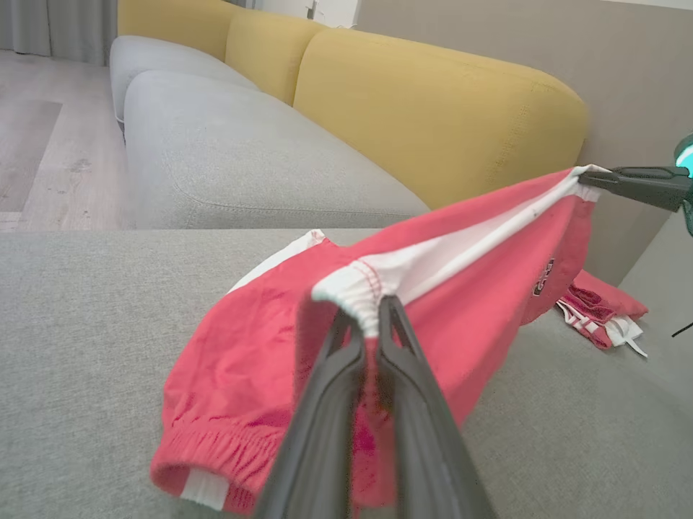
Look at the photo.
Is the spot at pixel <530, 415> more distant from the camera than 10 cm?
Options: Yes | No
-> Yes
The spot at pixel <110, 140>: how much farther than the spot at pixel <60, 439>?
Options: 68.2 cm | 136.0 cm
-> 136.0 cm
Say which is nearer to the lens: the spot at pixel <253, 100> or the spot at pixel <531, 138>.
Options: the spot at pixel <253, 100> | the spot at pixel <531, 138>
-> the spot at pixel <531, 138>
